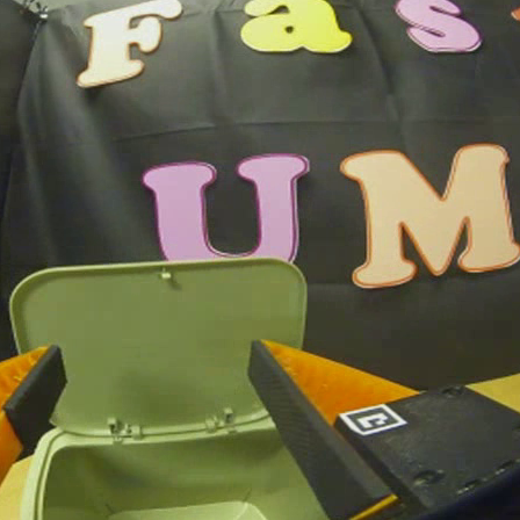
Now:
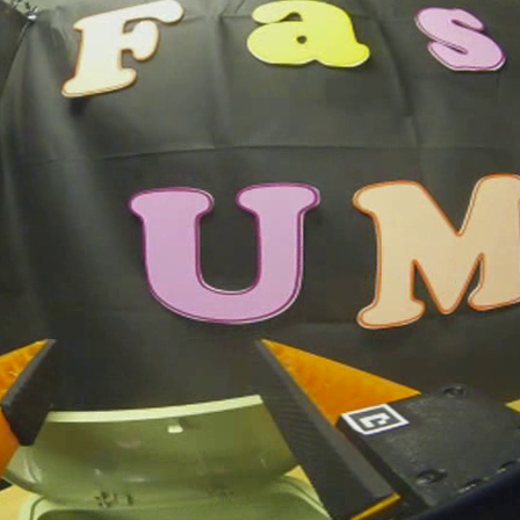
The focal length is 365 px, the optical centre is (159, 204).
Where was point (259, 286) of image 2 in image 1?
[260, 248]
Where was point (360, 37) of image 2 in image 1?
[343, 25]
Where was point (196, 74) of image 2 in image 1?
[196, 62]
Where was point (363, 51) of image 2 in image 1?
[346, 38]
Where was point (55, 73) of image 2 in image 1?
[69, 66]
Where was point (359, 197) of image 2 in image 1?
[346, 165]
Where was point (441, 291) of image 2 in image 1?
[431, 253]
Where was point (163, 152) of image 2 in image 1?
[169, 132]
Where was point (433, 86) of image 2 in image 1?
[413, 67]
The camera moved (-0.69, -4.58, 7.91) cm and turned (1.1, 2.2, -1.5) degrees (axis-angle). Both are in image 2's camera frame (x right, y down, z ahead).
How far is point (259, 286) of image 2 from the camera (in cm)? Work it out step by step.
In image 1: (260, 248)
Lens distortion: too large to triangulate
Depth ≈ 57.5 cm
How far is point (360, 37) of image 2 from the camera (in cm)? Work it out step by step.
In image 1: (343, 25)
Lens distortion: too large to triangulate
Depth ≈ 58.4 cm
